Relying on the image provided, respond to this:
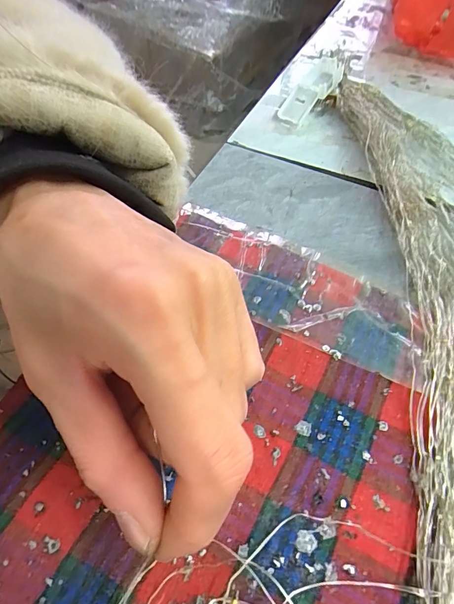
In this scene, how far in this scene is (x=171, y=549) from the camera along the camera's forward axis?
0.321ft

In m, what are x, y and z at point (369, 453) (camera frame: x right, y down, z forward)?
(0.054, 0.058, 0.146)

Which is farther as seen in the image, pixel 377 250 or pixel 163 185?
pixel 377 250

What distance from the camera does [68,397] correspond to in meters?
0.10

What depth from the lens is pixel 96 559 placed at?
5.04 inches

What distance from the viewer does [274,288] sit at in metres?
0.19

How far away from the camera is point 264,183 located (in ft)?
0.77

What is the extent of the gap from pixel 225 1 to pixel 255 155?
1.47 m

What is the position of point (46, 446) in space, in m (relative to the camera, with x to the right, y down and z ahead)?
(-0.069, 0.055, 0.147)

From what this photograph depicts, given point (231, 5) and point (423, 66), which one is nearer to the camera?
point (423, 66)

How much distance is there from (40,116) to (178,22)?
1.48 metres

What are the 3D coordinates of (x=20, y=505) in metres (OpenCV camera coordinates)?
(-0.073, 0.072, 0.137)

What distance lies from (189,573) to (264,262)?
13.4 cm

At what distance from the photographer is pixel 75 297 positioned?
3.46 inches

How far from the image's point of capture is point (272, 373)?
0.538 feet

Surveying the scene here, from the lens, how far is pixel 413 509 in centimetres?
13.7

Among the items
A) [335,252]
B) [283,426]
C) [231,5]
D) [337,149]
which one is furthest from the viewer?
[231,5]

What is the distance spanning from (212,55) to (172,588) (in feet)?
5.39

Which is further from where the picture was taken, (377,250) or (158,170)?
(377,250)

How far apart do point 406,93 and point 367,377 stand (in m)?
0.25

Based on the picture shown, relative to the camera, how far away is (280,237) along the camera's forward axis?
8.25 inches

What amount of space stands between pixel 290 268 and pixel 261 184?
2.75 inches

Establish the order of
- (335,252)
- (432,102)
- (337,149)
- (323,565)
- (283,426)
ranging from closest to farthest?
(323,565) → (283,426) → (335,252) → (337,149) → (432,102)
